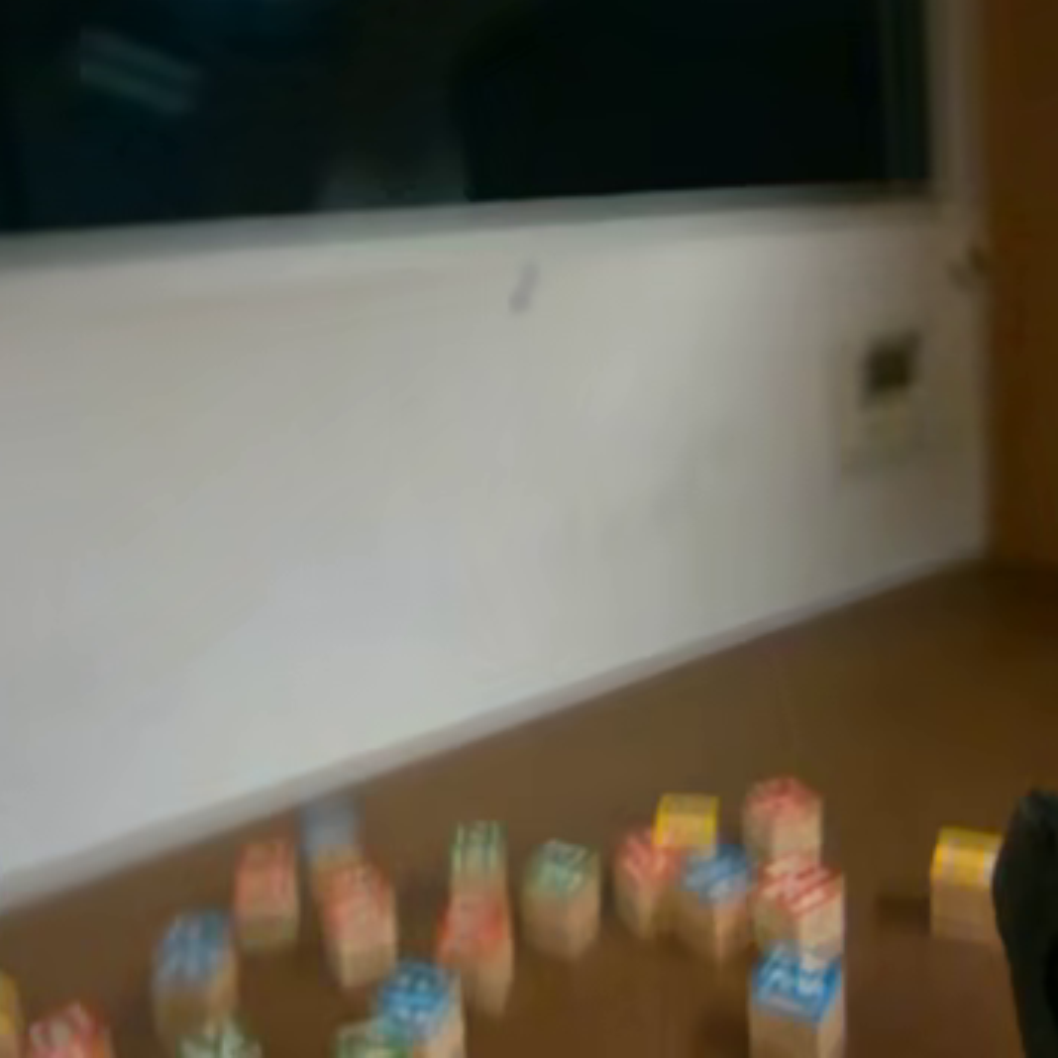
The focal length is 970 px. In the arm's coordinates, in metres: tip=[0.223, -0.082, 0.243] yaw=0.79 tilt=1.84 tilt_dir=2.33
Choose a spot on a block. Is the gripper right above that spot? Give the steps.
Block: pixel (563, 869)
Spot straight below the gripper: below the image
Gap right in the image ≈ 0.025 m
Gap up in the image ≈ 0.373 m
Image right, in the arm's axes = (cos(yaw), sin(yaw)) = (cos(0.79), sin(0.79)) = (0.704, 0.710)
Image up, in the arm's axes = (-sin(yaw), cos(yaw)) = (-0.710, 0.704)
Move = gap right * image right + gap up * image up = 0.025 * (0.704, 0.710) + 0.373 * (-0.710, 0.704) = (-0.247, 0.280) m
Goal = tip + move = (0.223, -0.082) + (-0.247, 0.280) = (-0.024, 0.198) m
Distance to move = sqrt((-0.247)^2 + 0.280^2) = 0.373 m
Lined up (within 0.02 m)? 0.373 >= 0.02, so no
